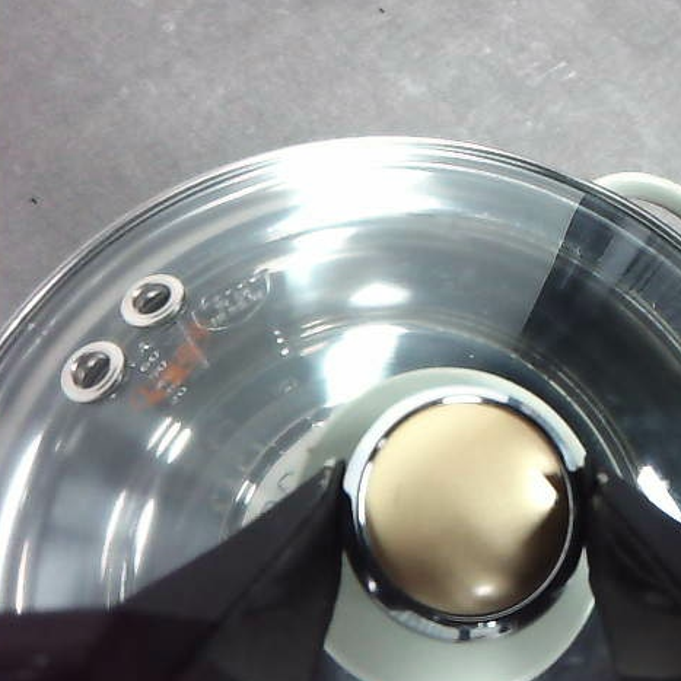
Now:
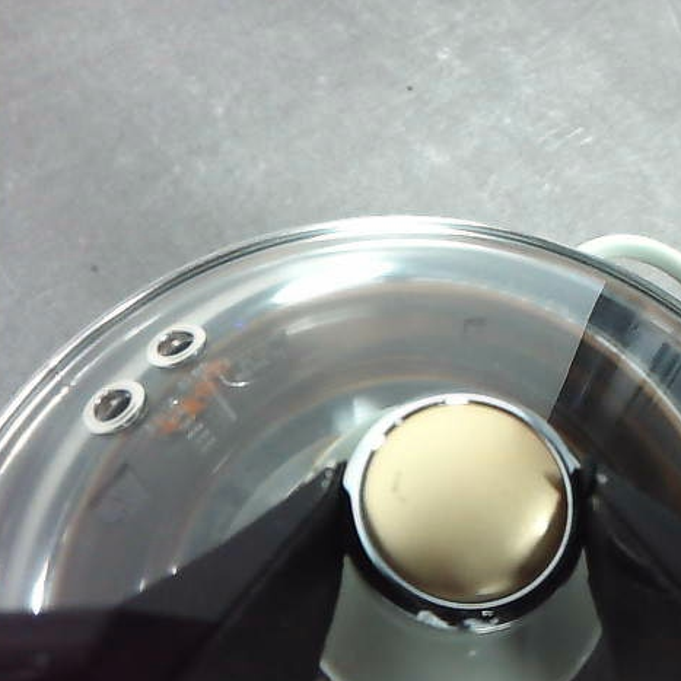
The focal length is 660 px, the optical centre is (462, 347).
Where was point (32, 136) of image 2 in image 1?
out of view
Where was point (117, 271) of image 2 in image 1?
[59, 204]
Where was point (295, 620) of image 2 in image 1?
on the gripper
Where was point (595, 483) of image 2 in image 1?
on the gripper
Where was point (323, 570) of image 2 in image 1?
on the gripper
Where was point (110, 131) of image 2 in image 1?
[45, 47]
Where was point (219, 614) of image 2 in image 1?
on the gripper
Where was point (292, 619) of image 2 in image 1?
on the gripper
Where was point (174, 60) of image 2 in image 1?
out of view
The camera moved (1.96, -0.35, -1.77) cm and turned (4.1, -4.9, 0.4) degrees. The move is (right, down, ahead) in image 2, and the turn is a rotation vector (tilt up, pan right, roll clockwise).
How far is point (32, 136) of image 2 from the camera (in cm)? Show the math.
Match in image 1: out of view, so can't triangulate
Depth ≈ 41.1 cm
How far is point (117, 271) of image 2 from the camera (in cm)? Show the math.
Match in image 1: (59, 204)
Lens distortion: small
Corrected for the turn = (59, 204) rotated by (-4.1, 4.9, -0.4) degrees = (136, 261)
Disparity in x = 136 - 117 = 19 px
Pixels from centre = 136 - 462 = -326 px
Depth = (focal length * move right - pixels from centre * move ahead) / disparity = (660 * 1.96 - (-326) * (-1.77)) / 19 = (1293.6 - 577.02) / 19 = 716.58 / 19 = 37.7 cm
